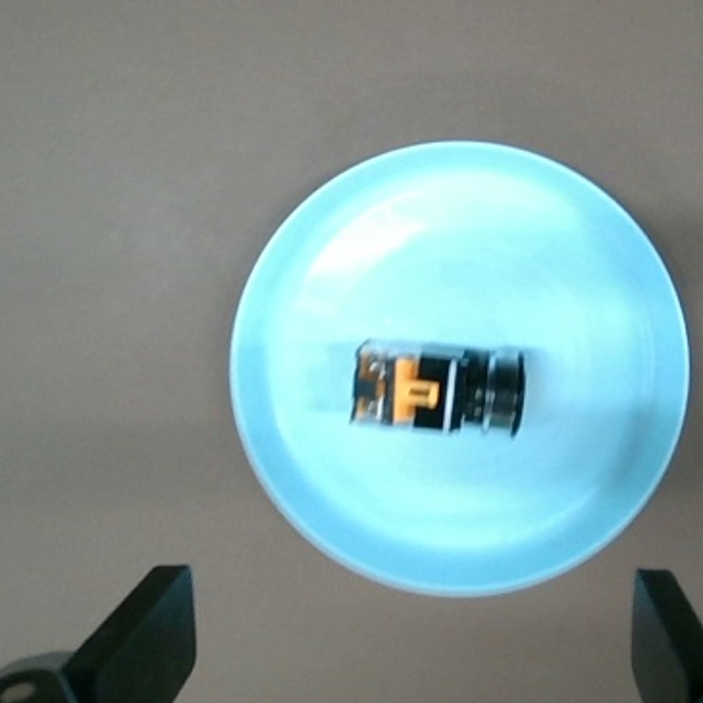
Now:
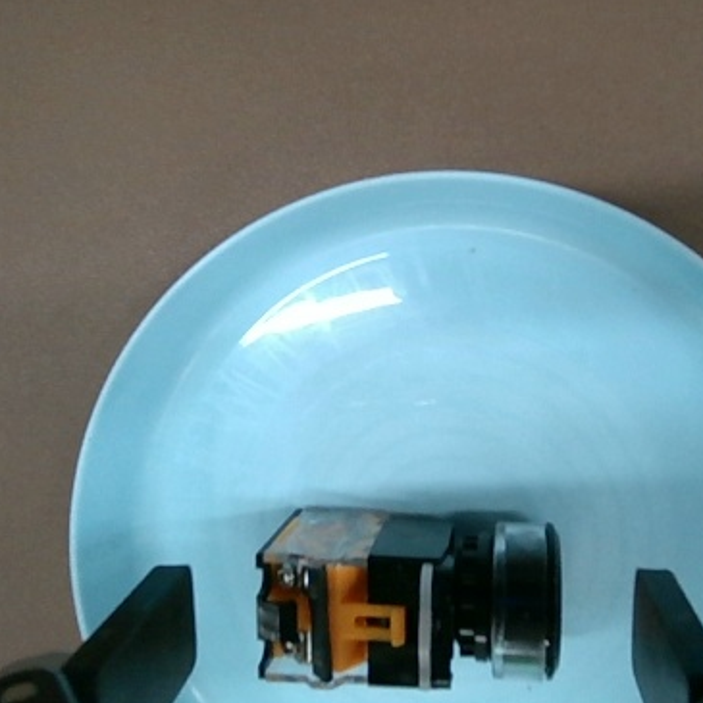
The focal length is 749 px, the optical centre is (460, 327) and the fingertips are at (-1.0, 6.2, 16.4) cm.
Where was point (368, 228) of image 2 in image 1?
[428, 172]
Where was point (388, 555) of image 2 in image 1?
[431, 355]
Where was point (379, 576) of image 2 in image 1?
[426, 366]
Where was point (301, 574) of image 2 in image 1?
[380, 363]
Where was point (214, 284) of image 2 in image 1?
[330, 199]
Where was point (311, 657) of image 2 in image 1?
[381, 412]
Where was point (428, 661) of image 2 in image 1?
[449, 415]
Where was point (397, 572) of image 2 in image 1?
[436, 364]
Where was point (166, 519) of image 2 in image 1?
[288, 342]
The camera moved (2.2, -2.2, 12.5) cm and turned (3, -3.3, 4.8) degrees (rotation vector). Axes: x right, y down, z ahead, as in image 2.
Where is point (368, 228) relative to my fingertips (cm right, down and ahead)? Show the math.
Same point in image 1: (428, 172)
Lens distortion: small
Corrected for the turn = (428, 172) rotated by (-3, 3.3, -4.8) degrees = (460, 214)
Shift in x = 460 - 368 = 92 px
Pixels from centre = 460 - 460 = 0 px
Depth = (focal length × move right - pixels from centre × move ahead) / shift = (749 × 2.2 - 0 × 12.5) / 92 = (1647.8 - 0) / 92 = 1647.8 / 92 = 17.9 cm
Right of the camera = (x - centre x) × depth / focal length = (368 - 460) × 17.9 / 749 = -2.2 cm
Down from the camera = (y - centre y) × depth / focal length = (228 - 327) × 17.9 / 749 = -2.4 cm
From the fingertips = (right, down, depth) - fingertips = (-2.2, -2.4, 17.9) - (-1.0, 6.2, 16.4) = (-1.2, -8.6, 1.5) cm
Between the fingers? no
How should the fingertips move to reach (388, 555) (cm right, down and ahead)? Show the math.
Same point in image 1: (431, 355)
Lens distortion: small
Corrected for the turn = (431, 355) rotated by (-3, 3.3, -4.8) degrees = (478, 395)
Shift in y = 395 - 555 = -160 px
Pixels from centre = 395 - 327 = 68 px
Depth = (focal length × move down - pixels from centre × move ahead) / shift = (749 × (-2.2) - 68 × 12.5) / (-160) = (-1647.8 - 850) / (-160) = -2497.8 / (-160) = 15.6 cm
Right of the camera = (x - centre x) × depth / focal length = (388 - 460) × 15.6 / 749 = -1.5 cm
Down from the camera = (y - centre y) × depth / focal length = (555 - 327) × 15.6 / 749 = 4.7 cm
From the fingertips = (right, down, depth) - fingertips = (-1.5, 4.7, 15.6) - (-1.0, 6.2, 16.4) = (-0.5, -1.5, -0.8) cm
Between the fingers? maybe
